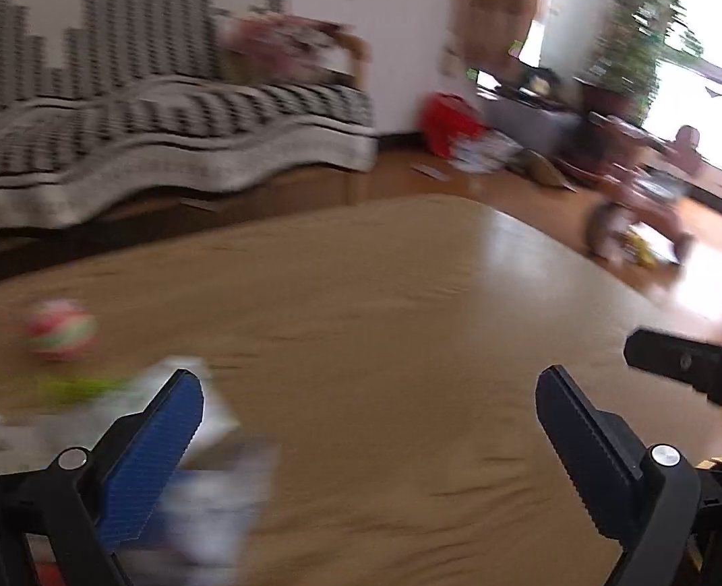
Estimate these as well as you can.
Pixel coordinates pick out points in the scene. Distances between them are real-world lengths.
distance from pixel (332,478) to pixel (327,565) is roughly 6 centimetres
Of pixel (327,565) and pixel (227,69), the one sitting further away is pixel (227,69).
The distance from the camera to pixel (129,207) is 82 centimetres.
